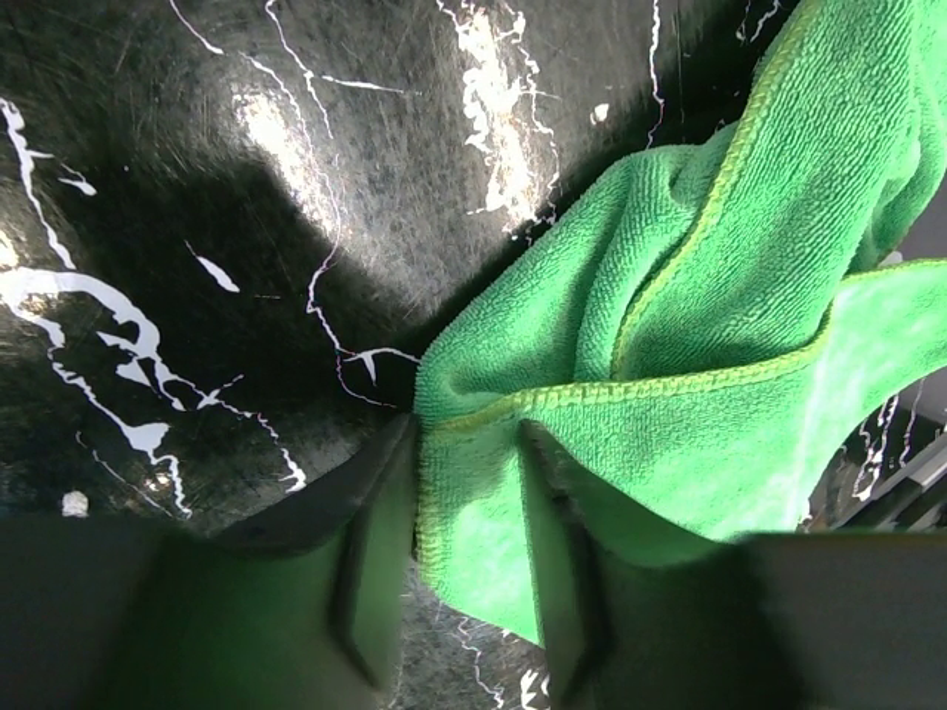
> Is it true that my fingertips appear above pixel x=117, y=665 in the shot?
Yes.
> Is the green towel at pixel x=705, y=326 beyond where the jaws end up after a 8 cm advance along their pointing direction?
No
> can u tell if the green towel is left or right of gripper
Right, as far as I can tell.
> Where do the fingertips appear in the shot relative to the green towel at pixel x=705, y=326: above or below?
In the shot, the fingertips are below the green towel at pixel x=705, y=326.
